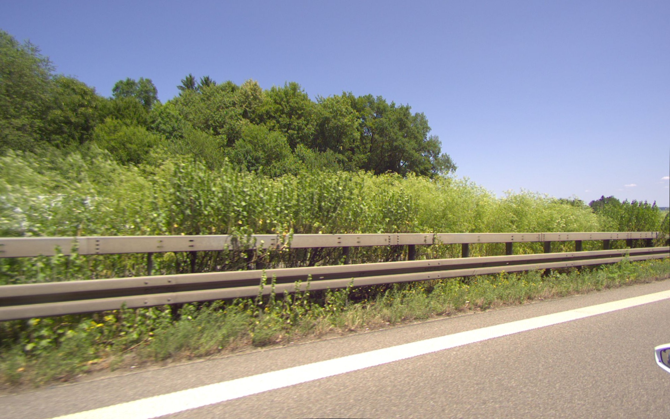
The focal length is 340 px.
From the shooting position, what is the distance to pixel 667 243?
1016 cm

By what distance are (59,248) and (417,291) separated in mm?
4648

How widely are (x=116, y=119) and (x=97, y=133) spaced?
6.33 ft

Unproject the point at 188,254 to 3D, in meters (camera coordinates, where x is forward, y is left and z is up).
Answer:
(5.13, 2.23, -0.61)

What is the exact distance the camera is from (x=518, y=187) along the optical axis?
327 inches

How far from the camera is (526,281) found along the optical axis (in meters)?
6.37

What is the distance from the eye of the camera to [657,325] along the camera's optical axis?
15.6ft

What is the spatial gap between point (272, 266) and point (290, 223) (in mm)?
649

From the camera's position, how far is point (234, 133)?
3691 cm

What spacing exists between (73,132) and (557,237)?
39.7 meters

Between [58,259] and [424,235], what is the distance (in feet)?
16.6

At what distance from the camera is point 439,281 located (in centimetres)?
573

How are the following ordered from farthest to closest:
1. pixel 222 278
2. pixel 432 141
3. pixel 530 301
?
pixel 432 141, pixel 530 301, pixel 222 278

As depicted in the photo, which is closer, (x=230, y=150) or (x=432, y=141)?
(x=230, y=150)

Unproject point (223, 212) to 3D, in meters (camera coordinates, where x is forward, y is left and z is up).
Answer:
(4.36, 1.45, -0.01)

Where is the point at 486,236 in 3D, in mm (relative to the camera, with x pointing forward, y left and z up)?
(6584, -2866, -449)

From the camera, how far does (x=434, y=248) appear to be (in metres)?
6.98

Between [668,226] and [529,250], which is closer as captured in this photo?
[529,250]

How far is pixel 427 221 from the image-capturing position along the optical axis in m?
6.75

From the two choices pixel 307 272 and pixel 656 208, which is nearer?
pixel 307 272

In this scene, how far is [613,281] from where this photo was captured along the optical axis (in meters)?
7.74

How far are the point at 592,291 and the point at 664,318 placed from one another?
1685 mm

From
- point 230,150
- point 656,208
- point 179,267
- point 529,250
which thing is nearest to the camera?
point 179,267
